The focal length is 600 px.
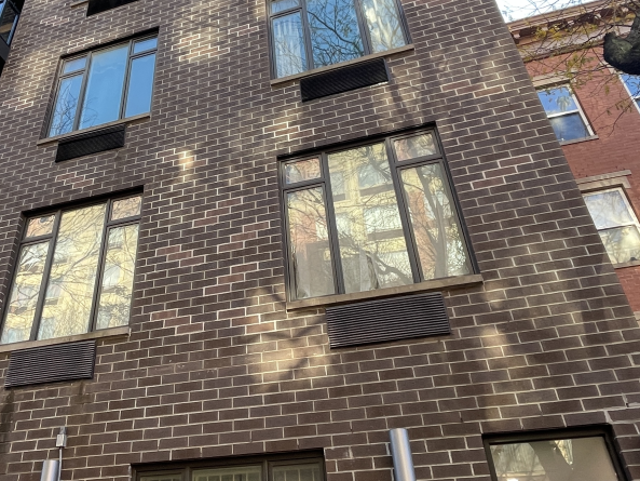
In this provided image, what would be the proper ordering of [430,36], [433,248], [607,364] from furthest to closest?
[430,36]
[433,248]
[607,364]

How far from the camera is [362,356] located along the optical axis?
625cm

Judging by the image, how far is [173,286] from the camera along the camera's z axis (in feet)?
23.4

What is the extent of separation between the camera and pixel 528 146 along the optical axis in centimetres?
711

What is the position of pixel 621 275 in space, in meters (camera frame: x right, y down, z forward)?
(5.89, 0.66, 13.35)

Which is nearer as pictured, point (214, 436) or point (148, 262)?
point (214, 436)

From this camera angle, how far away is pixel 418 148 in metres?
7.60

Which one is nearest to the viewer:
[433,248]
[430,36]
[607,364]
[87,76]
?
[607,364]

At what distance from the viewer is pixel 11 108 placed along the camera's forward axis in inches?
384

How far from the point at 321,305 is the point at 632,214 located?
30.9ft

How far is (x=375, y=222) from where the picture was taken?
723cm

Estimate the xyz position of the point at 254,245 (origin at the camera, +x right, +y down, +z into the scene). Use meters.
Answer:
(-0.84, 0.05, 7.17)

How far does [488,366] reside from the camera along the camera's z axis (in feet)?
19.7

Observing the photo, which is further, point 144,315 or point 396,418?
point 144,315

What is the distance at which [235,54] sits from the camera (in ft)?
29.5

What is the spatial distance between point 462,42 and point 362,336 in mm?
4186

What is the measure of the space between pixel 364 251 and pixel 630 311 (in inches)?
102

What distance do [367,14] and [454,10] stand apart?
1.29 metres

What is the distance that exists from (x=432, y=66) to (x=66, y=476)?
6.55 meters

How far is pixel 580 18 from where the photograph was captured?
14.8 m

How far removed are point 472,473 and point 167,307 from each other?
11.9 ft

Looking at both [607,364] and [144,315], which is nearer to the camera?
[607,364]

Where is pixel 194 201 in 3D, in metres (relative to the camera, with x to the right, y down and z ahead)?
(-1.69, -0.52, 7.73)
